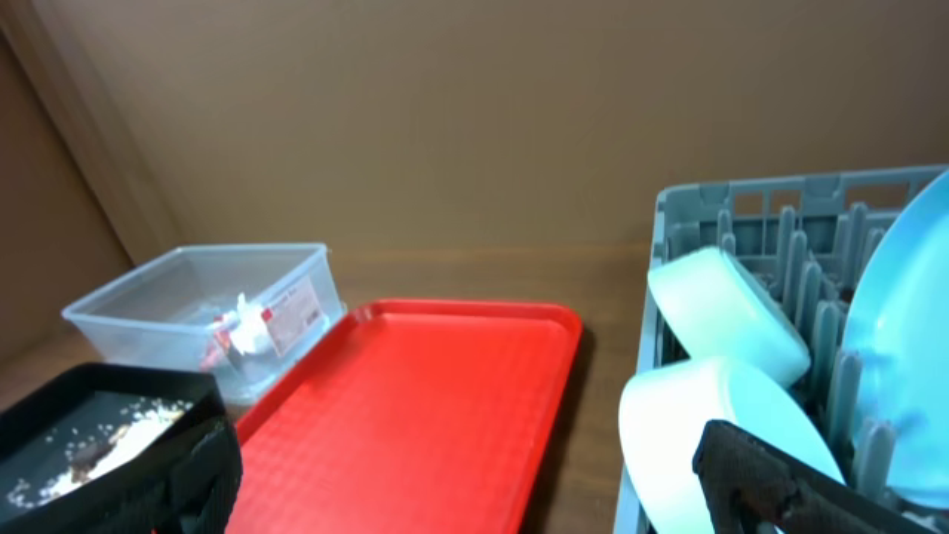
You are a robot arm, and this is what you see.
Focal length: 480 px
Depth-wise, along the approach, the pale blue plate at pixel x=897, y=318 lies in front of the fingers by 18.9cm.
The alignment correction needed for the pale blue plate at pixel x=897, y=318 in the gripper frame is 26.8cm right and 8.3cm down.
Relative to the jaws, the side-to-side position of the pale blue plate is 26.8cm right.
